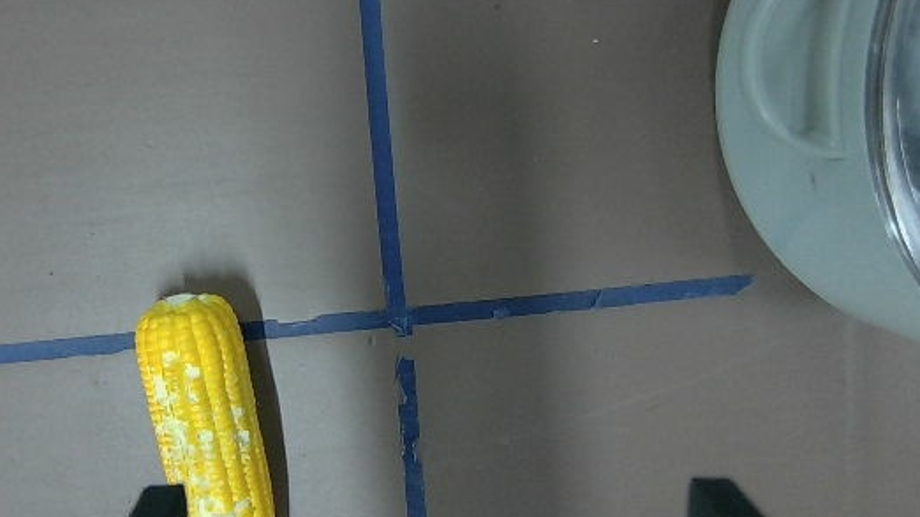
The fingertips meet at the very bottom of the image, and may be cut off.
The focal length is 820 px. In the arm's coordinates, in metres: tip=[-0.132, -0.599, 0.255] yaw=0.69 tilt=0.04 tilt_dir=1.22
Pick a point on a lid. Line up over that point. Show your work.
Lid: pixel (897, 103)
Going straight down, the gripper lands at: (379, 273)
Gap right in the image: about 0.175 m
Gap up in the image: about 0.079 m
Image right, in the arm's axes = (cos(yaw), sin(yaw)) = (cos(0.69), sin(0.69)) = (0.771, 0.637)
Image up, in the arm's axes = (-sin(yaw), cos(yaw)) = (-0.637, 0.771)
Move = gap right * image right + gap up * image up = 0.175 * (0.771, 0.637) + 0.079 * (-0.637, 0.771) = (0.085, 0.172) m
Target = tip + move = (-0.132, -0.599) + (0.085, 0.172) = (-0.047, -0.427) m
Length of the move = sqrt(0.085^2 + 0.172^2) = 0.192 m
Lined up before moving (within 0.02 m)? 0.192 >= 0.02, so no
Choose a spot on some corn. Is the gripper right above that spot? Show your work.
Corn: pixel (189, 337)
Going straight down, the gripper lands at: (379, 273)
Gap right in the image: about -0.088 m
Gap up in the image: about -0.019 m
Image right, in the arm's axes = (cos(yaw), sin(yaw)) = (cos(0.69), sin(0.69)) = (0.771, 0.637)
Image up, in the arm's axes = (-sin(yaw), cos(yaw)) = (-0.637, 0.771)
Move = gap right * image right + gap up * image up = -0.088 * (0.771, 0.637) + (-0.019) * (-0.637, 0.771) = (-0.056, -0.071) m
Target = tip + move = (-0.132, -0.599) + (-0.056, -0.071) = (-0.188, -0.670) m
Length of the move = sqrt((-0.056)^2 + (-0.071)^2) = 0.090 m
Lined up (within 0.02 m)? 0.090 >= 0.02, so no
